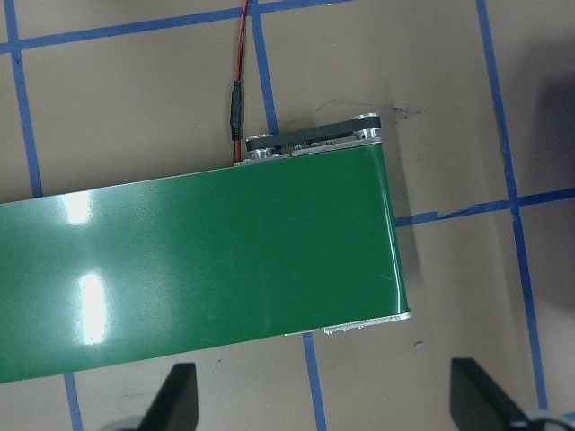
### Who is nearer to the camera, the surface at (353,267) or the surface at (158,155)?
Options: the surface at (353,267) | the surface at (158,155)
the surface at (353,267)

### Okay, the surface at (251,364) versus the surface at (65,208): which one's closer to the camera?
Options: the surface at (251,364) | the surface at (65,208)
the surface at (65,208)

### Quick one: depth of the surface at (104,135)?
Options: 74 centimeters | 230 centimeters | 42 centimeters | 130 centimeters
42 centimeters

### Let me know whether the surface at (285,189) is farther from the camera than 20 centimeters.
Options: Yes | No
Yes

